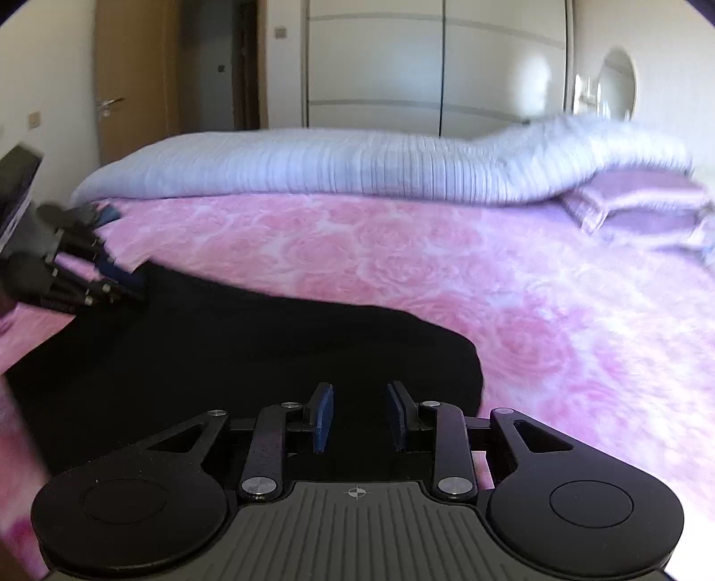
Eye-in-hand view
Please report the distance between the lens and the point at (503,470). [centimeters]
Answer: 6.5
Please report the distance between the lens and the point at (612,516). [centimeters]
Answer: 3.7
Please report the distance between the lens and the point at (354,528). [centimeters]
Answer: 4.4
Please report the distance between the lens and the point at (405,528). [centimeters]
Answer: 4.4
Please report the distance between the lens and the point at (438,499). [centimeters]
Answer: 5.2
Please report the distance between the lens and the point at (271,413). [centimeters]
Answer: 8.9
